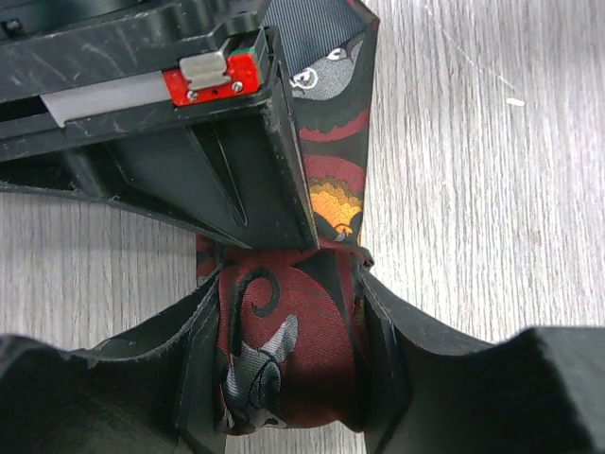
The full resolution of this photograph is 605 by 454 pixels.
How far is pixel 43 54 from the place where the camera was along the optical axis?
72 mm

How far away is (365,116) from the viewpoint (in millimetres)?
164

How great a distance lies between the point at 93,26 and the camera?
0.225 ft

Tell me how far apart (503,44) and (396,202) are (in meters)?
0.096

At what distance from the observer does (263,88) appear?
3.27 inches

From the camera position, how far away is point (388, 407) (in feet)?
0.269

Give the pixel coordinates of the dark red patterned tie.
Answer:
[326, 180]

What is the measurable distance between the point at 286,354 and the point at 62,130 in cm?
7.9

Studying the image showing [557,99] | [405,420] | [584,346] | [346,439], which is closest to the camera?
[584,346]

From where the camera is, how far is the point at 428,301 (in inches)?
6.51

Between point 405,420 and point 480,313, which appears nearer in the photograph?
point 405,420

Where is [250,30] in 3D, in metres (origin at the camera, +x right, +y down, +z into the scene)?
(-0.012, -0.043, 0.080)

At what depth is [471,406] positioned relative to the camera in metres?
0.050

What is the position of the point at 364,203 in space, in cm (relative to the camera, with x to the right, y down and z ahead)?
(2.7, -1.1, 16.6)

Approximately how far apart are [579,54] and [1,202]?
275mm

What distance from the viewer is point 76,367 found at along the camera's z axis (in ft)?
0.141

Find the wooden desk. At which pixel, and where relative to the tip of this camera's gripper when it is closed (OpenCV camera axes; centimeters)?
(473, 189), offset (8.2, -3.6, 2.2)
